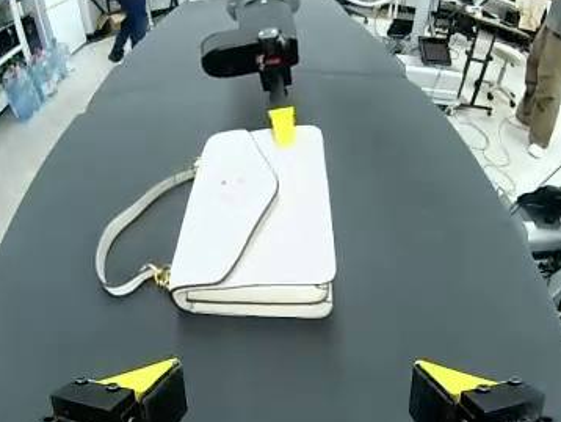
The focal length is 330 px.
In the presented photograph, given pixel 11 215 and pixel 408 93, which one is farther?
pixel 11 215

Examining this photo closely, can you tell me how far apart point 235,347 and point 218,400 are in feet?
0.16

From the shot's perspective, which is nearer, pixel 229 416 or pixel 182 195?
pixel 229 416

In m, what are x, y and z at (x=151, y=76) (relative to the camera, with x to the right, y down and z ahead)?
(-0.302, -0.323, 0.694)

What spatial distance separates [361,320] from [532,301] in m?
0.20

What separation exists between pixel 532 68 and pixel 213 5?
2035 mm

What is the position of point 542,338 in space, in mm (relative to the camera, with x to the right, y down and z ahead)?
(275, 123, 247)

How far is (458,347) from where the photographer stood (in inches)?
9.99

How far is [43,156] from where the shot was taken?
2.01 m

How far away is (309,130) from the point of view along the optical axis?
37.4 centimetres

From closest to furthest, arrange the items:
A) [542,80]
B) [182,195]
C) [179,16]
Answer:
1. [182,195]
2. [179,16]
3. [542,80]

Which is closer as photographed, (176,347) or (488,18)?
(176,347)

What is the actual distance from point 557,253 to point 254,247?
1.20 m

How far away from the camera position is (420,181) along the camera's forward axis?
40.7 centimetres

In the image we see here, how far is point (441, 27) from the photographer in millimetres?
1963

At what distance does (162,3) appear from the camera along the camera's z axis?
4.23 m

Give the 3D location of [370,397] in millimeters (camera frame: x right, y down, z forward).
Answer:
(72, 149, 230)

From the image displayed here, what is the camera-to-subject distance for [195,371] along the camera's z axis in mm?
250

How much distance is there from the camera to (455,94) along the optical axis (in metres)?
1.86

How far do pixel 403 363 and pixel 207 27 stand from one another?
111.5 cm

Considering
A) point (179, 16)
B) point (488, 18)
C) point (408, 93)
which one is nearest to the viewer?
point (408, 93)

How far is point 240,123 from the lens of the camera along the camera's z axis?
1.675 feet

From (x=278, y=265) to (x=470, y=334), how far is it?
0.20m
